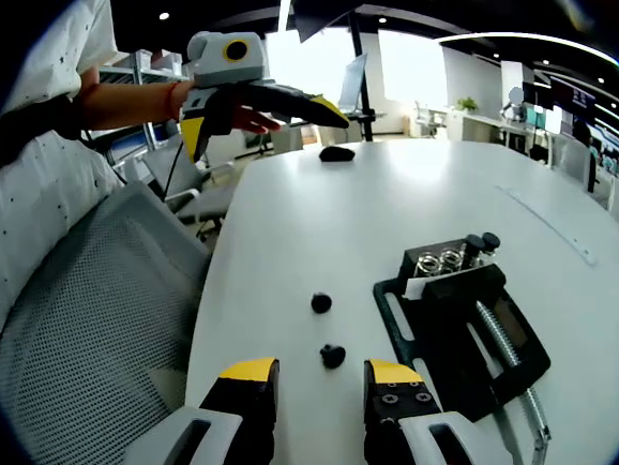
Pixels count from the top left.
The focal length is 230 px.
- depth from camera for the point at <284, 191>
Give it in centimeters. Digits only.
= 44.0
- What's farther from the viewpoint: the point at <327, 369> or the point at <417, 98>?
= point at <417, 98>
- How far into the scene is the point at <408, 93>, counting from the camera, in centimeters? Digits only.
= 367.0
- please estimate depth for the point at <420, 295>
Give it in centimeters. Digits only.
= 15.3
- how far apart the point at <417, 98> and the point at <284, 191>
Give it in centimeters. Digits only.
= 479.8
- For this image, determine the depth of the point at <375, 341>. Give it in centimeters. Digits only.
= 16.0
